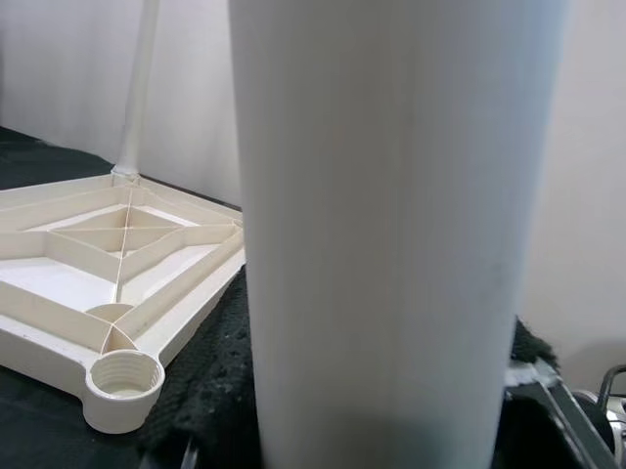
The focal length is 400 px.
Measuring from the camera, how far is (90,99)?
3.024 ft

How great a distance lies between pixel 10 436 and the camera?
0.283 metres

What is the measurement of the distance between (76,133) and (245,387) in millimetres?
1081

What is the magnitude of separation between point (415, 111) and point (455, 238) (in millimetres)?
19

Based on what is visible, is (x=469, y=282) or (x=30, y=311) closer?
(x=469, y=282)

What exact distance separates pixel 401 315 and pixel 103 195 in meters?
0.698

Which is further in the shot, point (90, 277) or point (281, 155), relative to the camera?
point (90, 277)

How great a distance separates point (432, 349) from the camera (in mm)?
62

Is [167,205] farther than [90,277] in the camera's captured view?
Yes

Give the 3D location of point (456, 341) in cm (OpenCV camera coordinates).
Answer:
(2.2, 1.7, 6.3)

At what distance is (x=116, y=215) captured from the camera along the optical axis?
0.604 metres

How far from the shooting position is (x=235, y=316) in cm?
7.3

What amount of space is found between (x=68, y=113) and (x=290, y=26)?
109.0cm

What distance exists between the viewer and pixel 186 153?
0.950 m

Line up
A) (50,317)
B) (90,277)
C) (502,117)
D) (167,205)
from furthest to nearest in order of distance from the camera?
(167,205), (90,277), (50,317), (502,117)

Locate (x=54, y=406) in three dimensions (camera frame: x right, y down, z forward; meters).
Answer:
(-0.212, 0.136, 0.317)

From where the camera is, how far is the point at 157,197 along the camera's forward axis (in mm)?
726

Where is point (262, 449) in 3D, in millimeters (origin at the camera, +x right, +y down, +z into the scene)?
(-10, 37, 68)

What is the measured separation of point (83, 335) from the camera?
1.183ft

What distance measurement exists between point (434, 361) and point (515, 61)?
0.045 m

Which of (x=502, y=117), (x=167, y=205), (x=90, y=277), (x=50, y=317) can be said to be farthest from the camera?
(x=167, y=205)

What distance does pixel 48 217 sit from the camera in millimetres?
541

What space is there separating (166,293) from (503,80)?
44.2 centimetres
